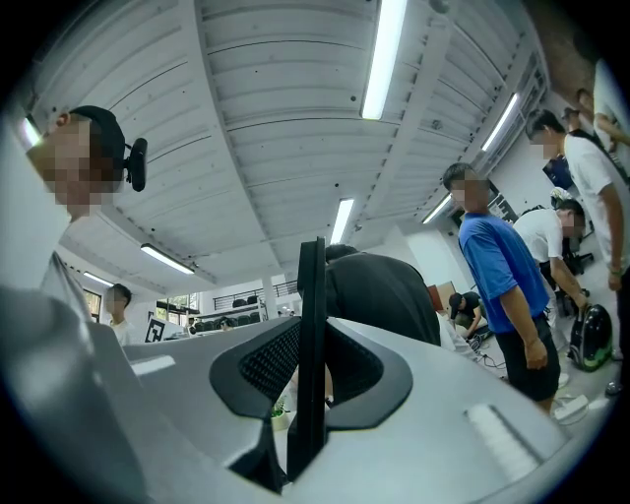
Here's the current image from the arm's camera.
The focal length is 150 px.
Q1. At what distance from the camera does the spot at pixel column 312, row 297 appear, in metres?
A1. 0.11m.

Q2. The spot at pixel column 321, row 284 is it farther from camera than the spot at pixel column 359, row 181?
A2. No.

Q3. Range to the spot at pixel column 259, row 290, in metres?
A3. 4.86m.

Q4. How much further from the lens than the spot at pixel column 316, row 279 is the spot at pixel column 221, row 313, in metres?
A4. 2.89m.

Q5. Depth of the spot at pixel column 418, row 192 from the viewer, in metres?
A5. 2.78m.

